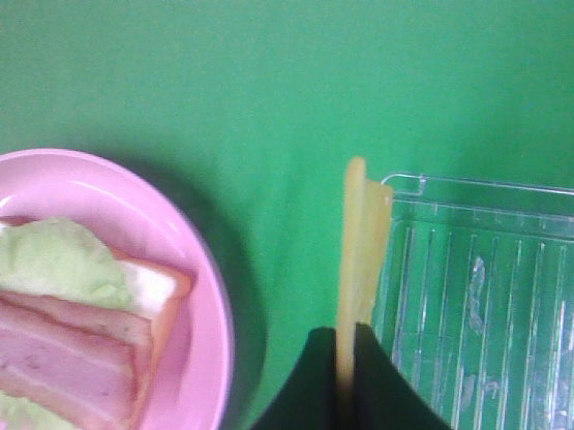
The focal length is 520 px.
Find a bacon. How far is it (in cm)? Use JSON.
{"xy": [74, 371], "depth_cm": 27.1}
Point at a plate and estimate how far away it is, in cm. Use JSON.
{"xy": [81, 186], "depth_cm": 29.8}
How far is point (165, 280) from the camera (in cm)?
27.5
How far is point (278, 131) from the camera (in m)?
0.30
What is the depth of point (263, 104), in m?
0.30
